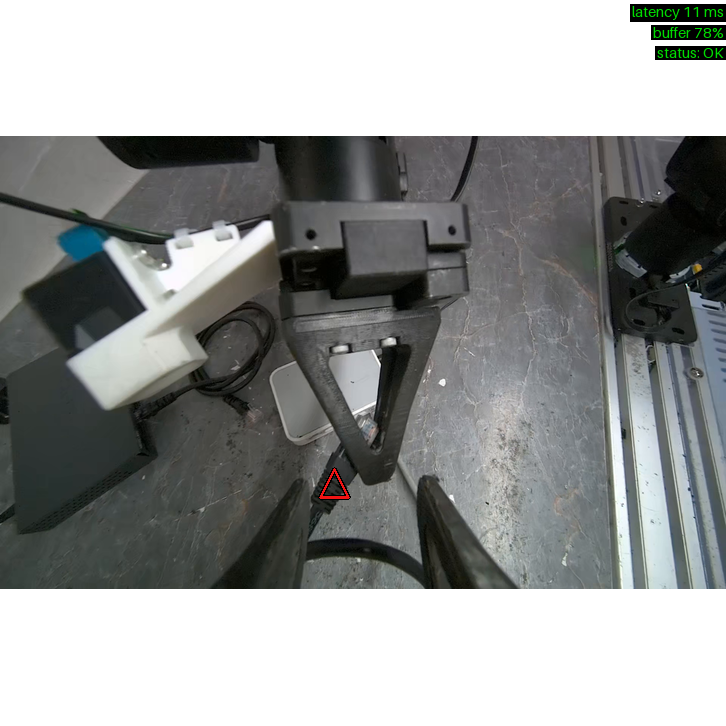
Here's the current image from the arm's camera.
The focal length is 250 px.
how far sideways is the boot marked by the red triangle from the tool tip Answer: Estimate: 1.2 centimetres to the left.
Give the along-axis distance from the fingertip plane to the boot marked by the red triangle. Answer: 1.9 centimetres forward.
